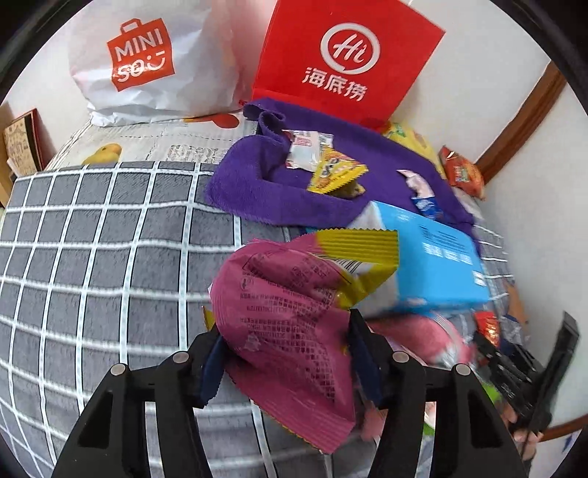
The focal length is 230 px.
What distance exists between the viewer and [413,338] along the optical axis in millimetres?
138

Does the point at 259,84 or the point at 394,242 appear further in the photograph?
the point at 259,84

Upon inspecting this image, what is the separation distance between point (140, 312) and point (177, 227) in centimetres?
7.3

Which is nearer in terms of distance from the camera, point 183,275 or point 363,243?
point 363,243

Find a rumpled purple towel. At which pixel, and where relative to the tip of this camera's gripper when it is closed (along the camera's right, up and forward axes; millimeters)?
(279, 191), offset (-8, 84, 40)

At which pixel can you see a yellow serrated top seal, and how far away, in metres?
(361, 240), 0.092 metres

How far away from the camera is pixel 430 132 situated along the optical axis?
42.7 centimetres

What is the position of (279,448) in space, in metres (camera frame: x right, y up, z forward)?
(-0.007, -0.125, 0.107)

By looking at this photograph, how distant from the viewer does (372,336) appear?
8.6cm

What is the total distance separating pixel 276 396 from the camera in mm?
82

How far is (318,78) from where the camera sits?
9.80 inches

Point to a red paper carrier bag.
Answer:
(341,62)

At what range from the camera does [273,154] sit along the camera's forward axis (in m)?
0.21

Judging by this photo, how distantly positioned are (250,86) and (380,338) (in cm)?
38.6

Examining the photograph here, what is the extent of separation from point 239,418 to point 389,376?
102mm

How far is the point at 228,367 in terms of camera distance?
0.10 metres

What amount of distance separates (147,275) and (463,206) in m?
0.42

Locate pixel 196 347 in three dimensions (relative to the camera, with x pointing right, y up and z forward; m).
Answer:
(-0.038, -0.037, 0.080)

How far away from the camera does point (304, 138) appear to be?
0.24m

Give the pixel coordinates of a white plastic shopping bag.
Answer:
(146,62)

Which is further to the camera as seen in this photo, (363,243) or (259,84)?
(259,84)
